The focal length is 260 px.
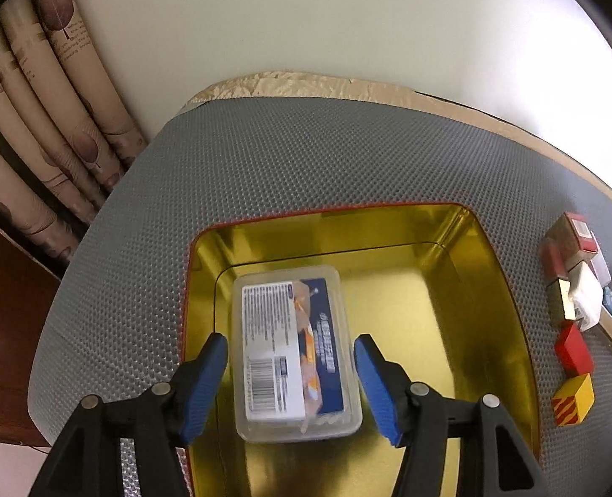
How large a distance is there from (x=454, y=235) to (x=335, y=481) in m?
0.180

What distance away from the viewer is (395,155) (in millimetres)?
248

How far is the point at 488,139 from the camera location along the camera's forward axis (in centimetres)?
27.2

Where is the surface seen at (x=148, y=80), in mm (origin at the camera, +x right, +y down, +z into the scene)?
(-331, -376, 398)

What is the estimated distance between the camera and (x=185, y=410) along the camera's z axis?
0.062 meters

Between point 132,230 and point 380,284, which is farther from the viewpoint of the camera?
point 132,230

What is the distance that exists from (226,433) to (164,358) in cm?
7.0

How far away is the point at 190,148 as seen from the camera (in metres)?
0.280

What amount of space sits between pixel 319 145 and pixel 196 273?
0.192m

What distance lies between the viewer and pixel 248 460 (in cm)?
11.6

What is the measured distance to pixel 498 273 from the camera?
123 mm

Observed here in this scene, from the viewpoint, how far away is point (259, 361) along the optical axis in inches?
4.49

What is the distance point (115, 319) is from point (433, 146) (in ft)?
1.198

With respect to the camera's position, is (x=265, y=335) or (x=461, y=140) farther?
(x=461, y=140)

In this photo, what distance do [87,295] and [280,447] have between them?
220 mm

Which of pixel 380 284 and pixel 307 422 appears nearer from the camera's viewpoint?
pixel 307 422

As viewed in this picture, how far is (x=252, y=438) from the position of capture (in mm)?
96

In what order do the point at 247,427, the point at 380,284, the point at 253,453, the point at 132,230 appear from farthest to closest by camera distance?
the point at 132,230 > the point at 380,284 > the point at 253,453 > the point at 247,427

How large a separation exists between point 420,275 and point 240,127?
265 mm

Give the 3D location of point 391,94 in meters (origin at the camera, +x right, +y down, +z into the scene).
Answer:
(0.128, -0.227, 0.320)

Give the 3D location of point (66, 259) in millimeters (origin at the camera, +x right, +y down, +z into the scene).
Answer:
(-537, 14, 397)

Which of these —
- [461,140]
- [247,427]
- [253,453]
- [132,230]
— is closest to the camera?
[247,427]

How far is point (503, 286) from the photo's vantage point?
0.119 m
